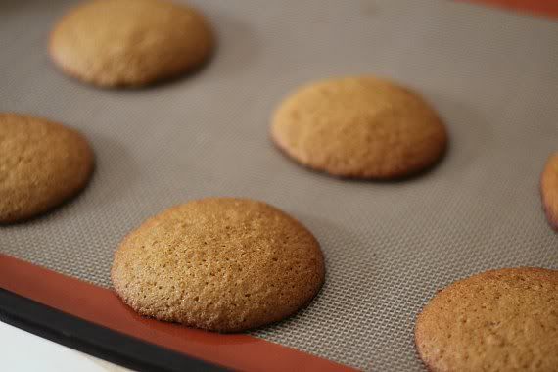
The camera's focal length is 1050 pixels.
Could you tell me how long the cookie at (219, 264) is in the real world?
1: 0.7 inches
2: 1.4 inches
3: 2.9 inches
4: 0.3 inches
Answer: 3
